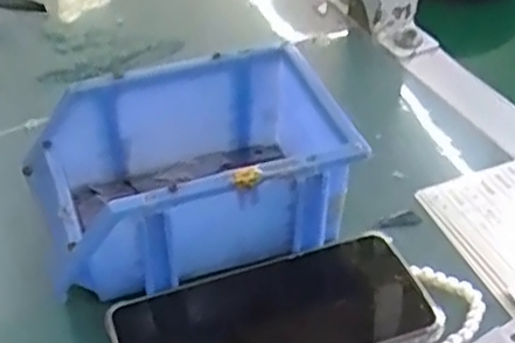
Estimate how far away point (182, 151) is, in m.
0.40
